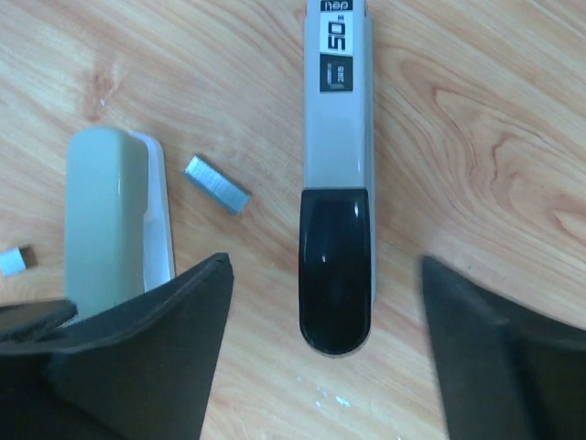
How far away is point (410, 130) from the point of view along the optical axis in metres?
0.190

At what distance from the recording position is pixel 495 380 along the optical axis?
78 millimetres

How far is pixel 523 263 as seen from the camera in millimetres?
189

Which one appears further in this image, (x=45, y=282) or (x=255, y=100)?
(x=45, y=282)

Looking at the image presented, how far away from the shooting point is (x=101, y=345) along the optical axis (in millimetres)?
70

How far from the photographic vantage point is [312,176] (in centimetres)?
15.2

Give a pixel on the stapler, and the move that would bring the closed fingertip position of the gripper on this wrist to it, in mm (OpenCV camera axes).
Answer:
[336,183], offset (10, -31, 1)

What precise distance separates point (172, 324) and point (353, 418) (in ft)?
0.518

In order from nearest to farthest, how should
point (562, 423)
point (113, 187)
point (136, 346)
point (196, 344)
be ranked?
point (562, 423)
point (136, 346)
point (196, 344)
point (113, 187)

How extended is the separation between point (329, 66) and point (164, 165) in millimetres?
105

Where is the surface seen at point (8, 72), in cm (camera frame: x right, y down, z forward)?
(-15.0, -7.8, 22.0)

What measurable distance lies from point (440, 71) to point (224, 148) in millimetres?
114

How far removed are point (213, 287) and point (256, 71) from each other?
0.119m

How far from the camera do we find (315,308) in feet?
0.481

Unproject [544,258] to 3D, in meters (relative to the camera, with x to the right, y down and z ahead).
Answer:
(0.126, 0.019, 0.187)

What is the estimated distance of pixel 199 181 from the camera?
20.9 cm

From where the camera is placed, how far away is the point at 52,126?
22.0 centimetres

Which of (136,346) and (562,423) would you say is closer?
(562,423)
